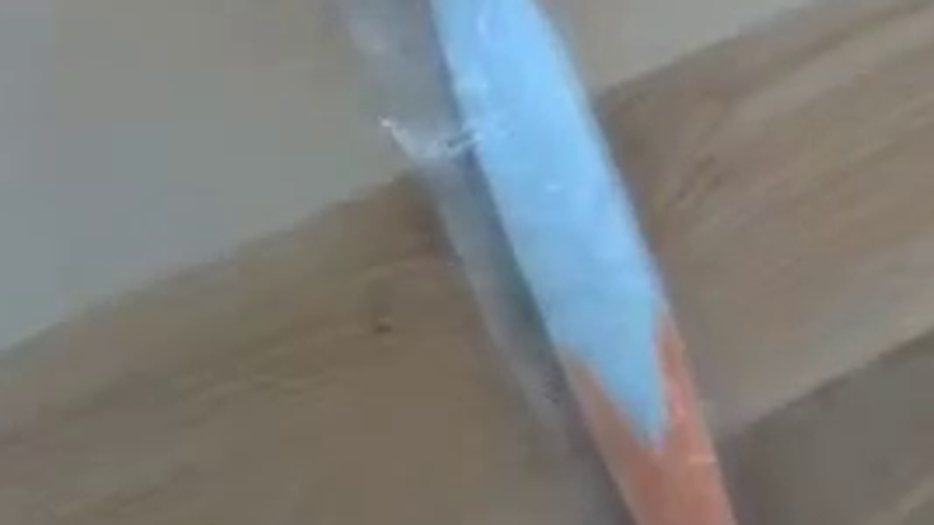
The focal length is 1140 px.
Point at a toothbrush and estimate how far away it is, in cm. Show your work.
Position in the image: (564, 211)
Opposite edges: (592, 434), (697, 396)
Apparent span = sqrt((697 - 592)**2 + (434 - 396)**2) = 112 px
Real span ~ 1.4 cm
Depth = focal length * real span / apparent span = 1140 * 1.4 / 112 = 14.2 cm
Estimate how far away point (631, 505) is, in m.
0.137
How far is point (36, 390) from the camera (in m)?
0.121
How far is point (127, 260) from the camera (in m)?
0.123
